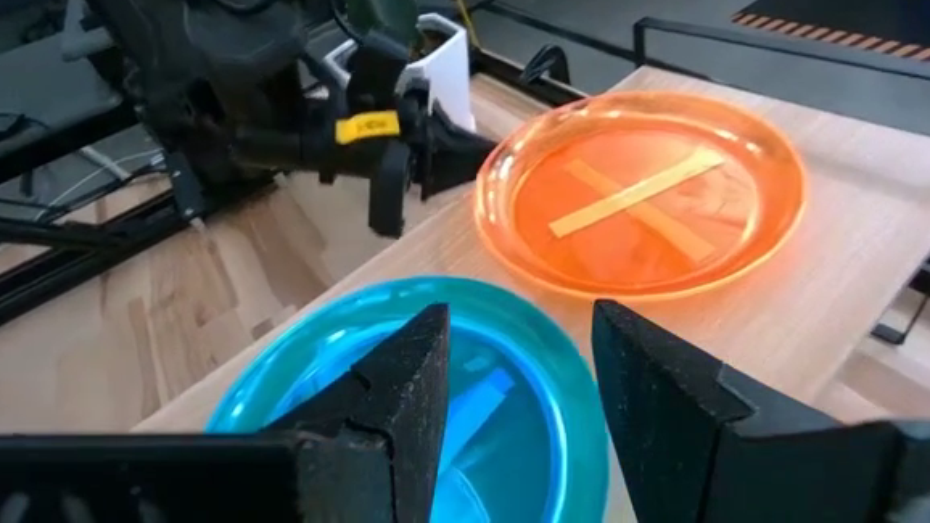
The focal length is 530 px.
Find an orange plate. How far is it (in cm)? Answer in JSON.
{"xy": [641, 193], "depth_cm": 26.7}
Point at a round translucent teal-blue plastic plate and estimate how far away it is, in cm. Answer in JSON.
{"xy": [522, 465], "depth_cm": 17.0}
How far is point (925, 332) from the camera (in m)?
0.338
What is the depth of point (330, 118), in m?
0.352
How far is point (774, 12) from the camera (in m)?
2.429
